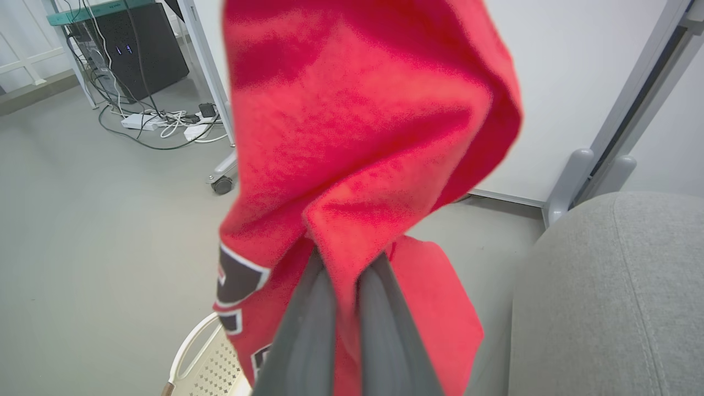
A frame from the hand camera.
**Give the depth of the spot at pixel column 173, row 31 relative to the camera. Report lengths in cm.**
176.2 cm

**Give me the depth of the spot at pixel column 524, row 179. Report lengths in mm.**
647 mm

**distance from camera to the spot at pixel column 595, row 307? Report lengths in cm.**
24.6 cm

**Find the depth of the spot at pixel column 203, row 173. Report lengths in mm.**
983 mm

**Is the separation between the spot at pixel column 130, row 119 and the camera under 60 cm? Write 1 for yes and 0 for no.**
0

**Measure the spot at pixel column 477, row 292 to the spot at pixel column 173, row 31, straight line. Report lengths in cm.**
230.0 cm

